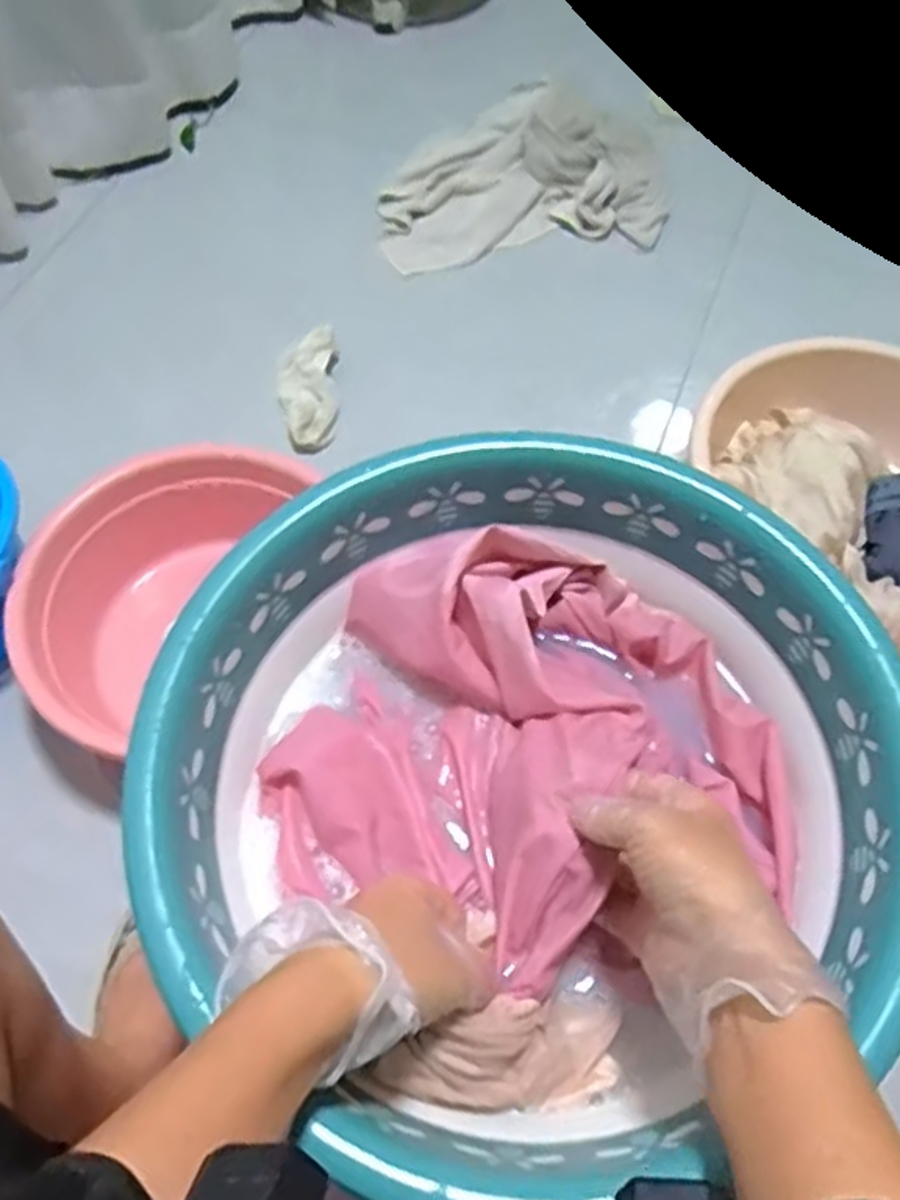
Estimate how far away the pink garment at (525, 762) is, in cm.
49.1
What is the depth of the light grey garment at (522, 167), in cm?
121.2
